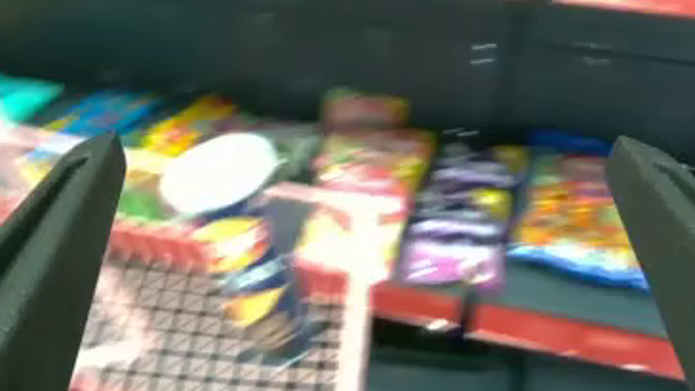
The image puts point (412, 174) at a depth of 0.814 m.
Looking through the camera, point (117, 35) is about 0.926 m away.
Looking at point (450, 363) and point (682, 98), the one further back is point (450, 363).
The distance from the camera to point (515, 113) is 0.869 m.
